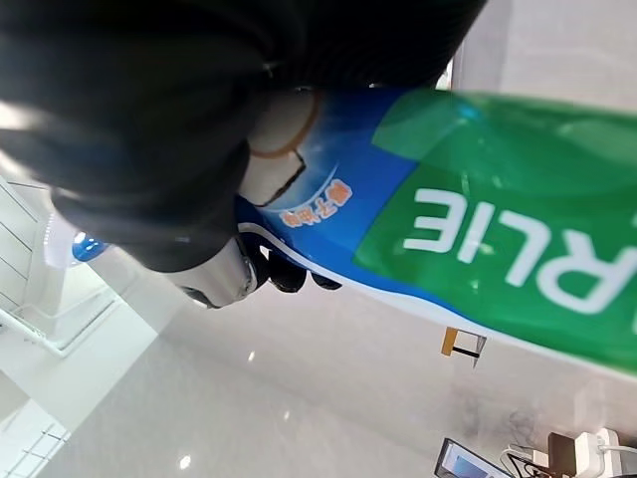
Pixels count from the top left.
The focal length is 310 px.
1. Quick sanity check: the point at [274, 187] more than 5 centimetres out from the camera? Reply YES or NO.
YES
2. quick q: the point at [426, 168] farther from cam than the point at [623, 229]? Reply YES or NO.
YES
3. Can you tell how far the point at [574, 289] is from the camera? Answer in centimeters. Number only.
7.9
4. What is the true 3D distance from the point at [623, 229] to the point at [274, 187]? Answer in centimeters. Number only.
8.0
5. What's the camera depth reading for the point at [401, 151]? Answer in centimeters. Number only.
8.5
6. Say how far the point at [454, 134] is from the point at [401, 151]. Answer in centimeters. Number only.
1.4
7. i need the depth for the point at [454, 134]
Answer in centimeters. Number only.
7.4
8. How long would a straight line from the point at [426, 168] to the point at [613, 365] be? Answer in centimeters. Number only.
6.9
